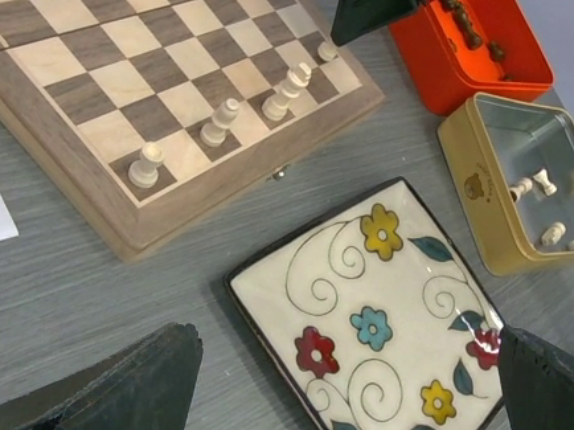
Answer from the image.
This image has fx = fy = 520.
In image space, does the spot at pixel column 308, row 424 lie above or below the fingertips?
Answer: below
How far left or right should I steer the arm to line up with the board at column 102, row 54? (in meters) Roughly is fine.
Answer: left 0.16
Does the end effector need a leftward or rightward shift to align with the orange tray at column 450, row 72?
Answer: right
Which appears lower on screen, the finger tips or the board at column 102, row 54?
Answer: the finger tips
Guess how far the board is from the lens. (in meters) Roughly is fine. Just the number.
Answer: 0.34
